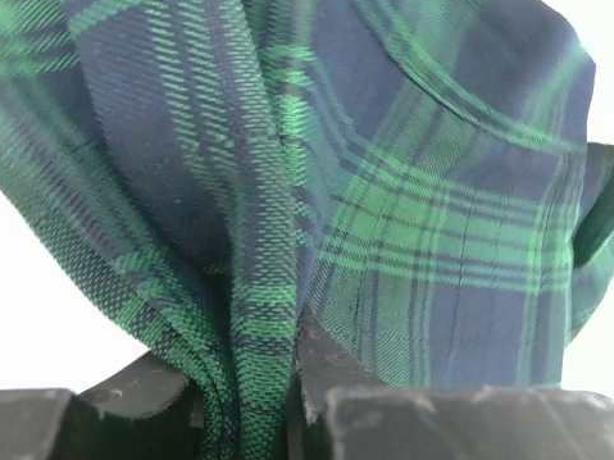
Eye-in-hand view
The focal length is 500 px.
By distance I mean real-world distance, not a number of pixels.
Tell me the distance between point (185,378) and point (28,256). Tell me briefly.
approx 10.4 centimeters
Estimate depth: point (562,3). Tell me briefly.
The depth is 37.5 centimeters.
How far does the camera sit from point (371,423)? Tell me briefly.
Maybe 3.2 centimeters.
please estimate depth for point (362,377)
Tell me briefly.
I'd estimate 8.3 centimeters.
